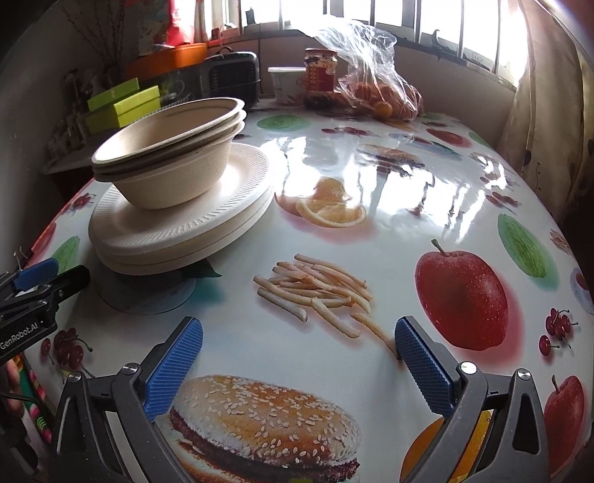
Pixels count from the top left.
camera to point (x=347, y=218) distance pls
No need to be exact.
Approx. 17 centimeters
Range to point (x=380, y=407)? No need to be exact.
Approx. 8 centimeters
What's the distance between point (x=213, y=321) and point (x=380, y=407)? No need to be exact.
Approx. 10 centimeters
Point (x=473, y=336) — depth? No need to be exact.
Approx. 10 centimeters
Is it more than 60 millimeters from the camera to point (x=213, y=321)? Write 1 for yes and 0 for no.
1
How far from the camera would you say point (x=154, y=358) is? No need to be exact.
Approx. 7 centimeters
